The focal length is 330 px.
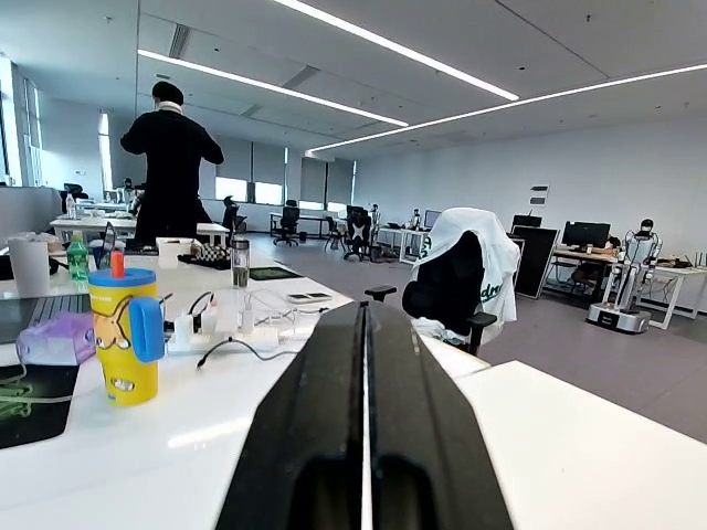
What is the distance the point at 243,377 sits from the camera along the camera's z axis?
0.627m

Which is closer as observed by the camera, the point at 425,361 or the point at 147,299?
the point at 425,361

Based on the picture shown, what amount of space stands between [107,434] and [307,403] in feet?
1.794

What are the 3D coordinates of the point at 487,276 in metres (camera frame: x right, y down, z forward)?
(0.631, -0.059, 1.660)

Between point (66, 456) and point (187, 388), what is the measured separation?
0.598ft

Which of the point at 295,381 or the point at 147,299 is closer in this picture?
the point at 295,381

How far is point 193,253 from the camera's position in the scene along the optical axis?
64.31 inches

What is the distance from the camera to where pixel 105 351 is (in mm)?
492

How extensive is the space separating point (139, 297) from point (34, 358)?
0.326 m

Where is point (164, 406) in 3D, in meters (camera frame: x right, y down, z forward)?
(-0.307, 0.185, 0.523)

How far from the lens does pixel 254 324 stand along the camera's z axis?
86.8 centimetres

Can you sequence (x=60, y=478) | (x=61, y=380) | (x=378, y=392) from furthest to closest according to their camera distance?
(x=61, y=380) → (x=60, y=478) → (x=378, y=392)

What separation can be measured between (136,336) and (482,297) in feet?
4.938

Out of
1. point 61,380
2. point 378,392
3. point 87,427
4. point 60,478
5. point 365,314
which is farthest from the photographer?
point 61,380

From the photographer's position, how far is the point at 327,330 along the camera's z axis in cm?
7.8

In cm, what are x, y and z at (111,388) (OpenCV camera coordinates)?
(-38.0, 15.2, 51.0)

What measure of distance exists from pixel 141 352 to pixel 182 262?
125.0 centimetres

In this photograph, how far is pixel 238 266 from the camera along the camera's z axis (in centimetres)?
120.4

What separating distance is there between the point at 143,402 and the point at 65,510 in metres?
0.196

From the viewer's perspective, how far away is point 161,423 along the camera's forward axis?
48.5cm

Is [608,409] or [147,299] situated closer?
[147,299]

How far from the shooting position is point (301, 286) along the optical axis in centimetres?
129.9

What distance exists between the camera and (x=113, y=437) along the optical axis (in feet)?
1.478
